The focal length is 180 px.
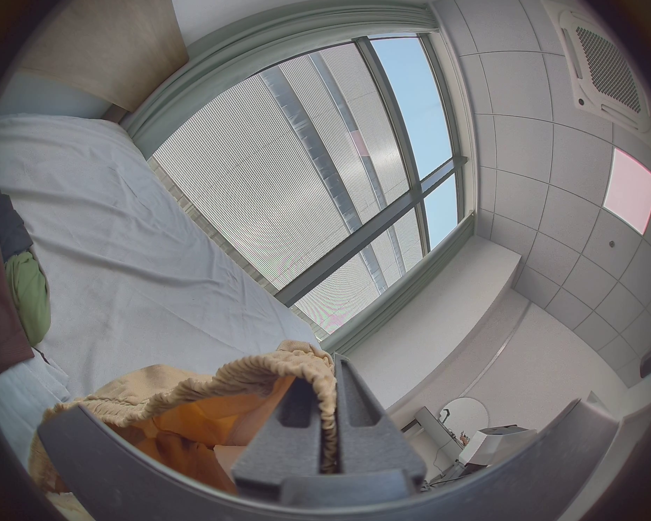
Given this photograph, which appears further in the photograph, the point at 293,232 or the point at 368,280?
the point at 368,280

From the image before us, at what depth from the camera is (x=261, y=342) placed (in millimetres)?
674

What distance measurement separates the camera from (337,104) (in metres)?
1.012

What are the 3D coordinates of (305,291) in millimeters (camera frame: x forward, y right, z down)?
(1442, -164, 249)

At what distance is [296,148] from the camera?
1044 millimetres

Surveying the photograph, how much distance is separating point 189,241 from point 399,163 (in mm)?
1687

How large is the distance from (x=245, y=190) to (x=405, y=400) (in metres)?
2.493

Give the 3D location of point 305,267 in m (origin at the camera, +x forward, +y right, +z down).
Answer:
(1.491, -0.165, 0.056)

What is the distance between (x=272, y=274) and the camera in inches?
53.99

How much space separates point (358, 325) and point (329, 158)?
1.558 m

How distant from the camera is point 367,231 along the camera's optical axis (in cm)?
152.9

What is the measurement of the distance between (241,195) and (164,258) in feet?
2.279

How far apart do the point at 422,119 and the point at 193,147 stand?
192.2 centimetres

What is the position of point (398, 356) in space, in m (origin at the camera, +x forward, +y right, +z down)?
(1.709, 0.779, 1.023)

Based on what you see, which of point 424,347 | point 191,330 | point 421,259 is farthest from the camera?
point 421,259

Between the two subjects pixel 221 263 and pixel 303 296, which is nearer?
pixel 221 263

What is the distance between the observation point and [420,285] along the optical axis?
2042 mm

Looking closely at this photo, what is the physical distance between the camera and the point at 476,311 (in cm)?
162.5

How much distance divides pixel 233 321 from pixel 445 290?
228.2 centimetres

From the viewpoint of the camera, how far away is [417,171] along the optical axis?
149.5cm

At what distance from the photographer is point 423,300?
2016mm

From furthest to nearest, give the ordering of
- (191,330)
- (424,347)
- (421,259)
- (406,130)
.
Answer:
(421,259) > (424,347) > (406,130) > (191,330)
